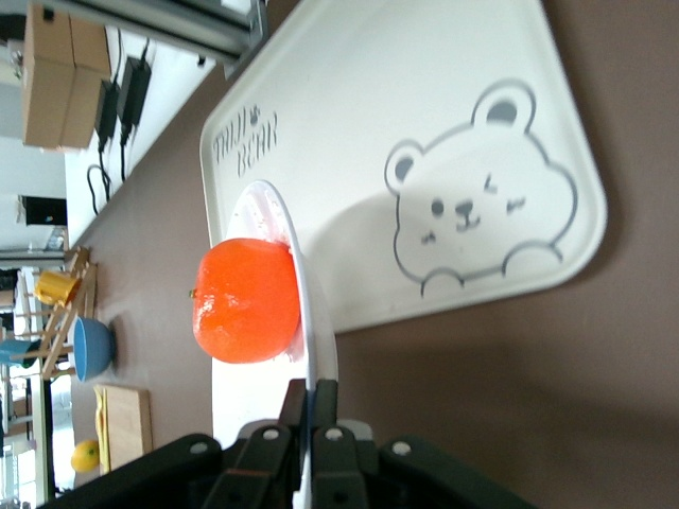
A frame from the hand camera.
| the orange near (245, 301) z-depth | 211 millimeters |
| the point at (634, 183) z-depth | 179 millimeters |
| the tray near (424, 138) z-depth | 257 millimeters |
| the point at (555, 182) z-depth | 199 millimeters |
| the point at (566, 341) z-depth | 200 millimeters |
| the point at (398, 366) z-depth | 278 millimeters |
